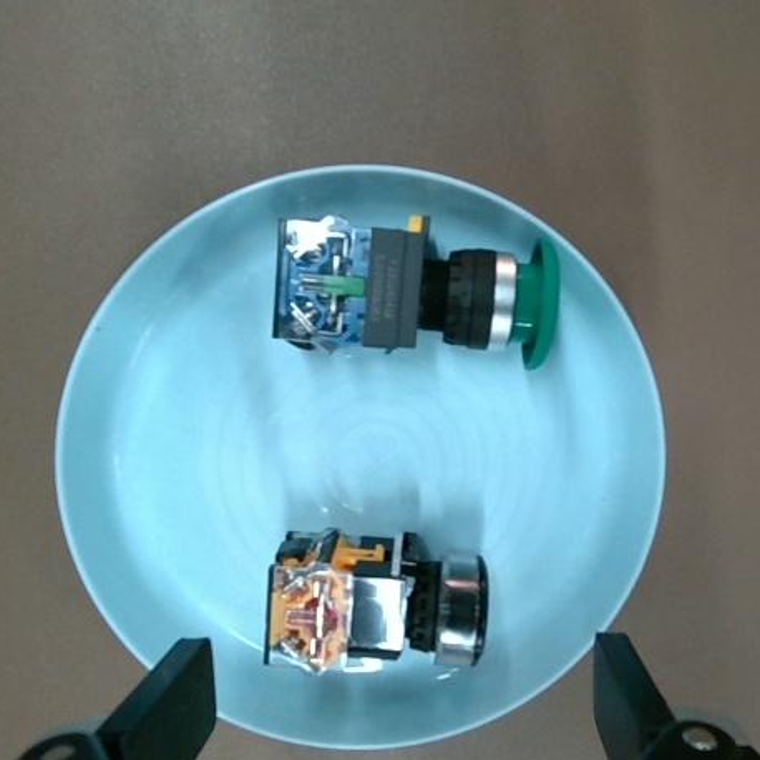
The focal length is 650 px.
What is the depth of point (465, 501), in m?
0.218
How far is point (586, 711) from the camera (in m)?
0.238
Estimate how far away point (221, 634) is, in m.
0.216
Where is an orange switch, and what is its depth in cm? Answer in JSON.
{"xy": [374, 601], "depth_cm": 19.3}
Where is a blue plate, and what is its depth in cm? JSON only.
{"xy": [145, 548], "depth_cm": 20.9}
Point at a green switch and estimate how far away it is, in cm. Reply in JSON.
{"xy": [410, 292], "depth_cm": 17.6}
